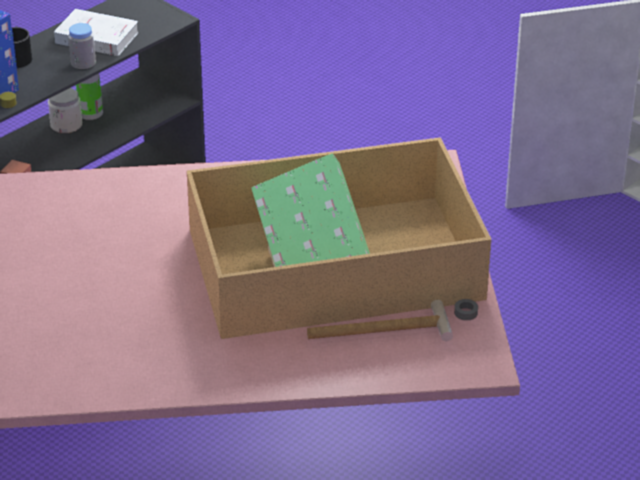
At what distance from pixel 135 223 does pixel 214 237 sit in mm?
196

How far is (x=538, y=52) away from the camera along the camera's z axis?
528.5 centimetres

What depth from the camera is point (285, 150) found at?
230.76 inches

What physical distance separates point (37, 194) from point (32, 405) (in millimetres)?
744

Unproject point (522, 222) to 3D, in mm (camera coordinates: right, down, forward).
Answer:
(616, -53, 5560)

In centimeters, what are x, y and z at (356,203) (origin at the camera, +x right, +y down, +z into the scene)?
(8.6, -8.6, 430.7)

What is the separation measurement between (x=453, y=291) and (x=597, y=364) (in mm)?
1156

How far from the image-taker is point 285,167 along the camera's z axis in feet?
13.769

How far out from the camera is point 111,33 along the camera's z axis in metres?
4.841

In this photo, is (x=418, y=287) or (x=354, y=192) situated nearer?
(x=418, y=287)

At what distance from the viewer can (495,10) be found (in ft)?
21.531

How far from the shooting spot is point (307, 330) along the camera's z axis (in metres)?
3.938

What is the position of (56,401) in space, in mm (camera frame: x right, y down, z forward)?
(-546, 335, 3788)

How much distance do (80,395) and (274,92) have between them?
2.493m

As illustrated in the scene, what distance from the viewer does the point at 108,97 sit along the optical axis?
513.5 centimetres

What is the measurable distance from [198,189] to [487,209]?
1638mm

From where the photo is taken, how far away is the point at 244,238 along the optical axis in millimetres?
4224

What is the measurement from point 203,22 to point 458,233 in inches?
100.01

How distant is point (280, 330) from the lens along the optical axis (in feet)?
13.021

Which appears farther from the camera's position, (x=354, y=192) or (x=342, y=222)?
(x=354, y=192)
